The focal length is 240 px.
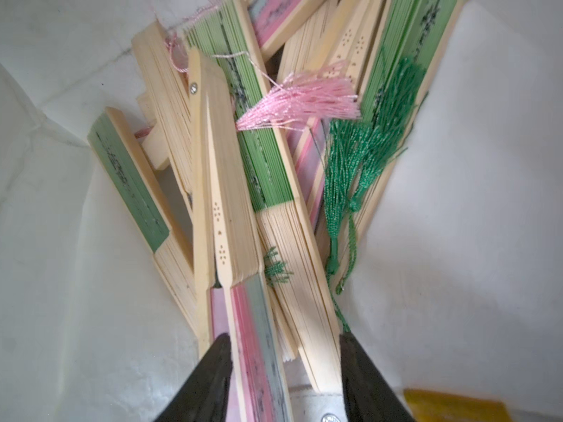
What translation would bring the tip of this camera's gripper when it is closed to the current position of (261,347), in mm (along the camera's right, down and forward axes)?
(-12, 9, 14)

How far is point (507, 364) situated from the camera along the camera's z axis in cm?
12.5

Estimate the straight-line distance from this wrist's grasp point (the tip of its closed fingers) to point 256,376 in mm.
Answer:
22

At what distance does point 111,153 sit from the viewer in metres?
0.171

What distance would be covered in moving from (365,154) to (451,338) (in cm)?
11.1

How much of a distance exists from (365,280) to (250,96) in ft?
0.407

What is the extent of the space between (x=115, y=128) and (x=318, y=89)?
0.143m

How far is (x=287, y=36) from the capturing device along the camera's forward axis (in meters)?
0.137

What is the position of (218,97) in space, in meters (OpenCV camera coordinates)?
(-0.033, -0.055, 0.123)

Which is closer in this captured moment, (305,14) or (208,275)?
(208,275)

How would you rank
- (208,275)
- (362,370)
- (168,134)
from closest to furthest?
(362,370)
(208,275)
(168,134)

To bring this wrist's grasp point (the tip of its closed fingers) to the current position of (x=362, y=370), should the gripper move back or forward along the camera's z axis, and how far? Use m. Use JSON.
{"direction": "back", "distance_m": 0.022}

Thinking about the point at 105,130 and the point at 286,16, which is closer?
the point at 286,16

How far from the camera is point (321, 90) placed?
0.414 feet

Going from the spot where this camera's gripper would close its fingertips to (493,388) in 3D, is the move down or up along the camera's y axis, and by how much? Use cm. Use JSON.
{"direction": "down", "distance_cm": 3.9}

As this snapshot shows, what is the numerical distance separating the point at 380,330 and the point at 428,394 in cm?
3.8

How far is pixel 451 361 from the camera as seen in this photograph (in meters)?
0.132

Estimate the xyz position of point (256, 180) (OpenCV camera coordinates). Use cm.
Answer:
(-1.4, -1.6, 13.1)

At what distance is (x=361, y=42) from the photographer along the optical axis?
122 millimetres

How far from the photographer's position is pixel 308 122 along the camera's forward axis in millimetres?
132

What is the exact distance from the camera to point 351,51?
12.3 cm

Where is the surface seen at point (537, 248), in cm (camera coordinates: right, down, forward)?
(14.3, 1.9, 12.9)

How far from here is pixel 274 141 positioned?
128 mm

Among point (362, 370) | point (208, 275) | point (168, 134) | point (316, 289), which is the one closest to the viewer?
point (362, 370)

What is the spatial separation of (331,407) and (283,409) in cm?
4.5

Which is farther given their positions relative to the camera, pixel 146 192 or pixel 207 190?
pixel 146 192
